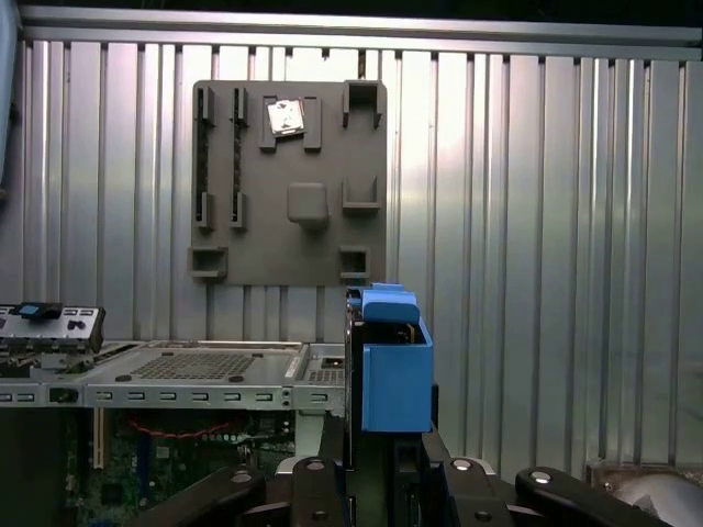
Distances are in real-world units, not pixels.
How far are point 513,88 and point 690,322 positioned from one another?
327mm

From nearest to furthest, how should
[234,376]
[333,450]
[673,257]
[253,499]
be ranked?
[253,499] < [333,450] < [234,376] < [673,257]

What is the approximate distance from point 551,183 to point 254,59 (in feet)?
1.153

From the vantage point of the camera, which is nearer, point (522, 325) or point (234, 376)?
point (234, 376)

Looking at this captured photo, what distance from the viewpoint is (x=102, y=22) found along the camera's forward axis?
46.1 centimetres

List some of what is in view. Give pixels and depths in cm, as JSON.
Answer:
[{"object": "disk", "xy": [392, 369], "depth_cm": 11.9}, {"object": "grey fixture plate", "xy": [291, 247], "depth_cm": 46.0}]

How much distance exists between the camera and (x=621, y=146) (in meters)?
0.477

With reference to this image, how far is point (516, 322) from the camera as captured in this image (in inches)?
18.63

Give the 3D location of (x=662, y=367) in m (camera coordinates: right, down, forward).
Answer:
(0.347, 0.109, 0.479)

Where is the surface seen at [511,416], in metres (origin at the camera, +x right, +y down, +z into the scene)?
(0.175, 0.162, 0.474)

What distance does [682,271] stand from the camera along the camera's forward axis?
0.479 metres

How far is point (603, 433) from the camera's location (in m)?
0.477

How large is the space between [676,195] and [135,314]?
1.995 feet

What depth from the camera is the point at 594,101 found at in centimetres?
47.6

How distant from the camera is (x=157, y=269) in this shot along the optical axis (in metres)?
0.464

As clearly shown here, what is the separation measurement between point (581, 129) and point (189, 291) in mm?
464

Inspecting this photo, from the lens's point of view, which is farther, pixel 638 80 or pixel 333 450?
pixel 638 80

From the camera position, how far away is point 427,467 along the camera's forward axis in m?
0.117
